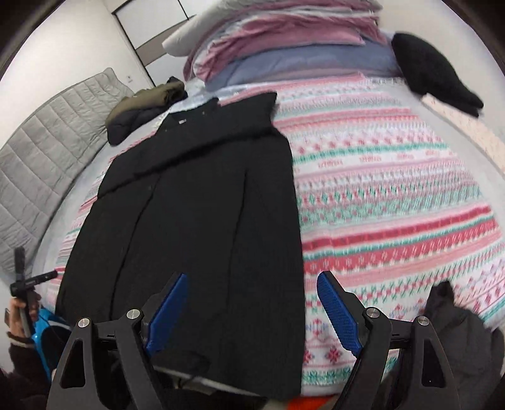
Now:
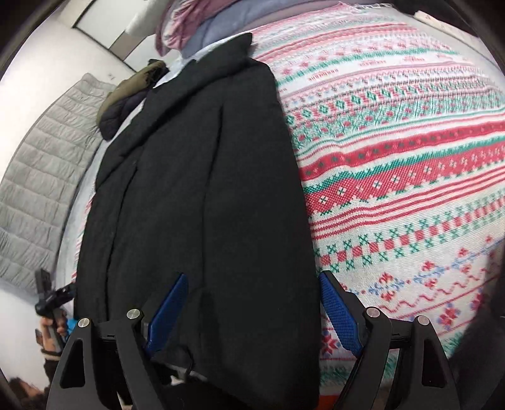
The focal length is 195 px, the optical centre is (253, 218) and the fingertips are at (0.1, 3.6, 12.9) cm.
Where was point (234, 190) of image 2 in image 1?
[255, 248]
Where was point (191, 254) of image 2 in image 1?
[215, 288]
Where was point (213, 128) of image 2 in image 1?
[239, 188]
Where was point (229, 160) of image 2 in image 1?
[251, 224]
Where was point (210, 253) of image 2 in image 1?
[233, 290]
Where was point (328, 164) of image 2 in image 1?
[320, 244]
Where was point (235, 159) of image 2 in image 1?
[256, 226]
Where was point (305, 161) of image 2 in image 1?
[305, 238]
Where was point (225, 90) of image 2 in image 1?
[249, 153]
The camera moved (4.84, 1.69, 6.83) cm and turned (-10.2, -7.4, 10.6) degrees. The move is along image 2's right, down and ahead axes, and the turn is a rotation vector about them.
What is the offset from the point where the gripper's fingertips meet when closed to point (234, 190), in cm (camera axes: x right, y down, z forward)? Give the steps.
In image 1: (255, 248)
Lens distortion: small
Without the rotation = (255, 248) rotated by (10.2, 7.4, -10.6) degrees = (282, 210)
Shift in x = 282 − 234 = 48 px
Pixels from centre = 282 − 253 = 29 px
Depth = (focal length × move right − pixels from centre × move ahead) ÷ shift = (195 × 4.84 − 29 × 6.83) ÷ 48 = (943.8 − 198.07) ÷ 48 = 745.73 ÷ 48 = 15.5 cm
Right of the camera = (x − centre x) × depth ÷ focal length = (234 − 253) × 15.5 ÷ 195 = -1.5 cm
Down from the camera = (y − centre y) × depth ÷ focal length = (190 − 218) × 15.5 ÷ 195 = -2.2 cm
Offset = (right, down, depth) − fingertips = (-1.5, -2.2, 15.5) − (0.1, 3.6, 12.9) = (-1.6, -5.8, 2.6) cm
Between the fingers? no
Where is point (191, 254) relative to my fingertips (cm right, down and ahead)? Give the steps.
In image 1: (215, 288)
Lens distortion: small
Without the rotation = (215, 288) rotated by (10.2, 7.4, -10.6) degrees = (251, 253)
Shift in x = 251 − 191 = 60 px
Pixels from centre = 251 − 253 = -2 px
Depth = (focal length × move right − pixels from centre × move ahead) ÷ shift = (195 × 4.84 − (-2) × 6.83) ÷ 60 = (943.8 − (-13.66)) ÷ 60 = 957.46 ÷ 60 = 16.0 cm
Right of the camera ≈ -5.3 cm
Down from the camera ≈ 3.1 cm
Offset = (right, down, depth) − fingertips = (-5.3, 3.1, 16.0) − (0.1, 3.6, 12.9) = (-5.4, -0.5, 3.1) cm
Between the fingers? no
